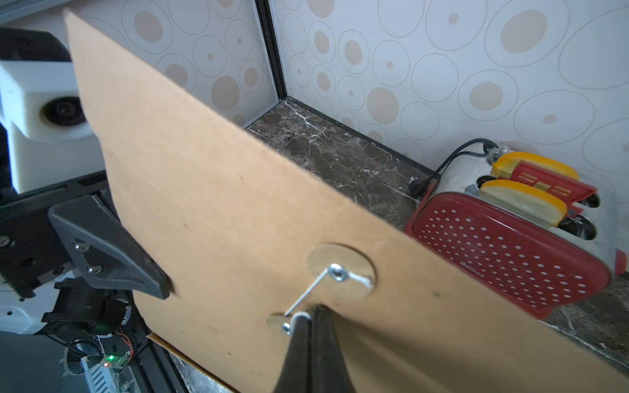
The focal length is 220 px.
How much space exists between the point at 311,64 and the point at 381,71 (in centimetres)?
25.7

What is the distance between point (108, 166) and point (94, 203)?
0.06 m

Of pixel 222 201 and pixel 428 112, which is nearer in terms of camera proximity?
pixel 222 201

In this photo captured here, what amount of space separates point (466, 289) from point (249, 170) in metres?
0.07

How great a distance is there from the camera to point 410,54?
50.4cm

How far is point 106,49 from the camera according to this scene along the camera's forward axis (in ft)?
0.21

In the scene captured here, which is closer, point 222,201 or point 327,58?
point 222,201

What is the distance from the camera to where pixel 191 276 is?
126 mm

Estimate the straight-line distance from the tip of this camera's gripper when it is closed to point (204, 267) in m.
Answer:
0.06

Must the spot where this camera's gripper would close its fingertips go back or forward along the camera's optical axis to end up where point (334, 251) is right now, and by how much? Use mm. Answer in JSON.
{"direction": "back", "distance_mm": 24}

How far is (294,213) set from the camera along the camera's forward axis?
2.76 inches

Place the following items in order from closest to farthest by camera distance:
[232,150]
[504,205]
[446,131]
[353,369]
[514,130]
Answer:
[232,150], [353,369], [504,205], [514,130], [446,131]

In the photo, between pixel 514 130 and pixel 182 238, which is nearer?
pixel 182 238

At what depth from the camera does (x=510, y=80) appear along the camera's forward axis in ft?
1.36

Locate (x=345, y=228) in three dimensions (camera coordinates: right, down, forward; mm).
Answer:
(10, 9, 67)

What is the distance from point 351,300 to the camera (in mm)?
80

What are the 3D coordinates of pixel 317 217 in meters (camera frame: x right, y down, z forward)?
(0.001, 0.006, 0.068)

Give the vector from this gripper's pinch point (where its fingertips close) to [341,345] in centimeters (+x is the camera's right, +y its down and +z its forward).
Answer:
(1.2, 1.0, 0.1)

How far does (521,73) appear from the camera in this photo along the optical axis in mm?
397

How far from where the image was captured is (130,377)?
0.43m

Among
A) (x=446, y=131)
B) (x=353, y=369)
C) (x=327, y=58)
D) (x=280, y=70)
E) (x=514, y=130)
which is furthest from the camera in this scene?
(x=280, y=70)

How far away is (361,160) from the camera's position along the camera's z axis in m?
0.67

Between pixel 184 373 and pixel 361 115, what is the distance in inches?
29.66

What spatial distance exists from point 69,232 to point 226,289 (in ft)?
0.35

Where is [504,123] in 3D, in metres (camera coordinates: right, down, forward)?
(0.402, -0.142, 0.463)

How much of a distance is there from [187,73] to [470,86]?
2.375 ft

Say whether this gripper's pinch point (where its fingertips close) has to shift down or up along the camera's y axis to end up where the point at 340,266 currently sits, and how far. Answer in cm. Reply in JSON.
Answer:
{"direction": "up", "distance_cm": 2.8}
